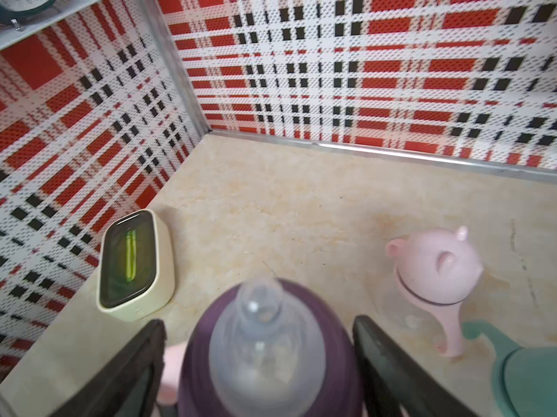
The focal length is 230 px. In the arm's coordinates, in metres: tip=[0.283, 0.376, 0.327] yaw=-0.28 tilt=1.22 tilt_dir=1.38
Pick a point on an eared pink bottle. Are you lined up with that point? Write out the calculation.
Eared pink bottle: at (432, 270)
Spot straight below the gripper: (257, 338)
Gap right in the picture: about 0.140 m
Gap up in the picture: about 0.084 m
Picture right, in the arm's axes = (cos(yaw), sin(yaw)) = (cos(-0.28), sin(-0.28)) = (0.961, -0.276)
Picture up, in the arm's axes = (-sin(yaw), cos(yaw)) = (0.276, 0.961)
Move = gap right * picture right + gap up * picture up = 0.140 * (0.961, -0.276) + 0.084 * (0.276, 0.961) = (0.158, 0.042) m
Target = tip + move = (0.283, 0.376) + (0.158, 0.042) = (0.441, 0.418) m
Distance to move = sqrt(0.158^2 + 0.042^2) = 0.163 m
Lined up (within 0.02 m)? 0.163 >= 0.02, so no
